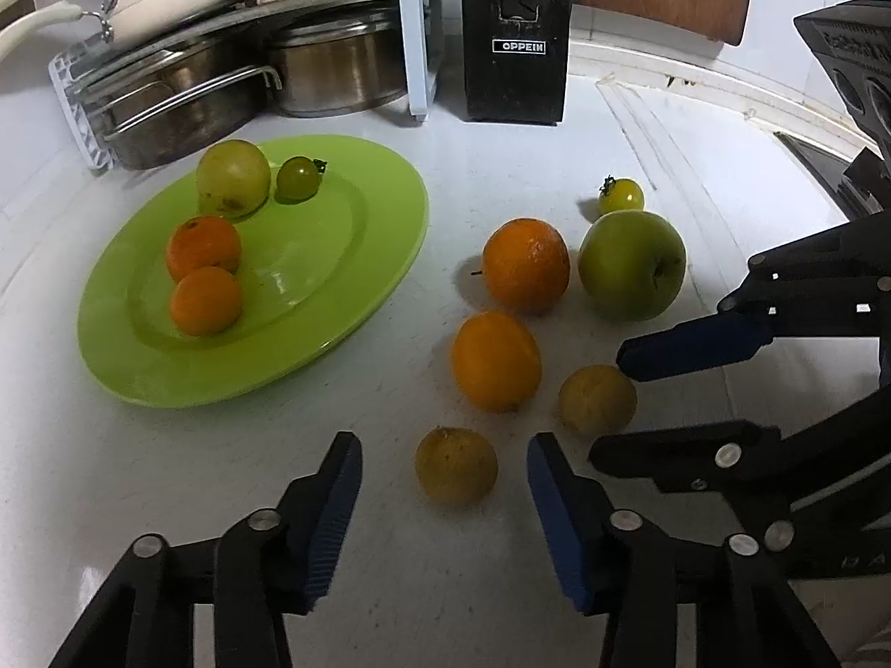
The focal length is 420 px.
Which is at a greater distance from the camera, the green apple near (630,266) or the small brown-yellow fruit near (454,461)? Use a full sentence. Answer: Between the green apple near (630,266) and the small brown-yellow fruit near (454,461), the one lying at greater depth is the green apple.
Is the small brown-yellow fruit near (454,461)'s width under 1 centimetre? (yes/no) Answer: no
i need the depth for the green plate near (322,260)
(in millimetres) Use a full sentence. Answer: The green plate near (322,260) sits 208 millimetres from the camera.
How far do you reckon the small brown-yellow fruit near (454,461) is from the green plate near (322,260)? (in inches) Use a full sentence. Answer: Taking depth into account, the small brown-yellow fruit near (454,461) and the green plate near (322,260) are 5.2 inches apart.
